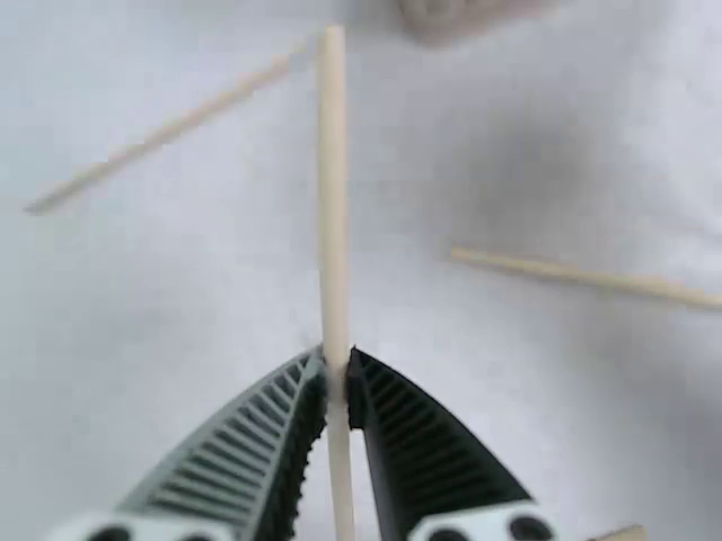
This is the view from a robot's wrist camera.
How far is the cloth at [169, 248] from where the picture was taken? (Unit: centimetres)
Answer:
28.5 cm.
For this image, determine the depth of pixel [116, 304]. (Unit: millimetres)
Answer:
295 mm.
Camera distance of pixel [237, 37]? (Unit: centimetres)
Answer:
26.1 cm.
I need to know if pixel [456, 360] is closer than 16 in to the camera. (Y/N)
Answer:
Y.
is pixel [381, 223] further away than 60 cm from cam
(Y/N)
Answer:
N.
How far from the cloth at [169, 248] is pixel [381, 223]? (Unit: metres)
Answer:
0.120 m.
